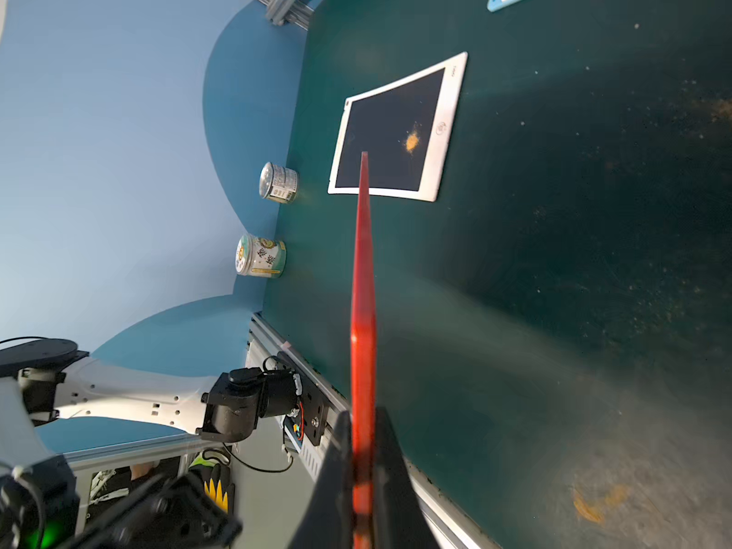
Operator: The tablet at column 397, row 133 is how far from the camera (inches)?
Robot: roughly 16.2 inches
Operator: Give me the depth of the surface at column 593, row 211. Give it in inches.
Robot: roughly 9.1 inches
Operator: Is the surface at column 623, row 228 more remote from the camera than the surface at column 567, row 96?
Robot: no
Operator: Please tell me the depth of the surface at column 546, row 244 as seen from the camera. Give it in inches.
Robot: roughly 10.0 inches
